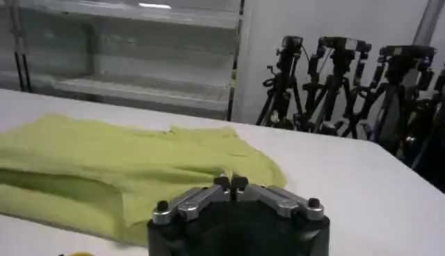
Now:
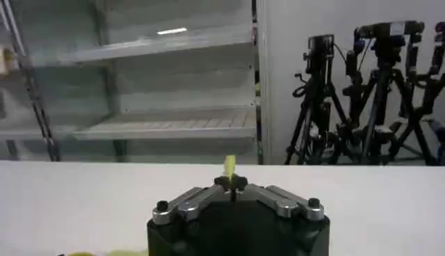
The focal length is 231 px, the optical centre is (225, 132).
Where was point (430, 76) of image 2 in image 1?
[370, 89]
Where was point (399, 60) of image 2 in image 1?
[349, 71]
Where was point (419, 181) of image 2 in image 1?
[333, 144]
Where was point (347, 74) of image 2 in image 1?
[308, 73]
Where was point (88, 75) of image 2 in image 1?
[72, 28]
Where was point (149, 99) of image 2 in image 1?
[130, 65]
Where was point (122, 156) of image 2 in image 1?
hidden
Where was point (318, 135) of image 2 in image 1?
[277, 119]
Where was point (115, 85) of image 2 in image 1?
[98, 44]
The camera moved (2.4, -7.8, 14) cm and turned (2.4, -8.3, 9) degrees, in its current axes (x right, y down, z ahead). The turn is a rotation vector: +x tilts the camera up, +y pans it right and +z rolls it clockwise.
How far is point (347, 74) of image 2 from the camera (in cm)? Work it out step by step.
In image 1: (308, 73)
Lens distortion: small
Without the rotation = (308, 73) rotated by (-2.4, 8.3, -9) degrees = (336, 64)
Parallax in x = 336 - 347 = -11 px
Pixels from centre = 336 - 225 = 111 px
Depth = (focal length * move right - pixels from centre * move ahead) / parallax = (231 * 2.4 - 111 * 14) / (-11) = (554.4 - 1554) / (-11) = -999.6 / (-11) = 90.9 cm
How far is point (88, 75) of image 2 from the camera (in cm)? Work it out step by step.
In image 1: (72, 28)
Lens distortion: small
Without the rotation = (72, 28) rotated by (-2.4, 8.3, -9) degrees = (106, 67)
Parallax in x = 106 - 88 = 18 px
Pixels from centre = 106 - 225 = -119 px
Depth = (focal length * move right - pixels from centre * move ahead) / parallax = (231 * 2.4 - (-119) * 14) / 18 = (554.4 - (-1666)) / 18 = 2220.4 / 18 = 123.4 cm
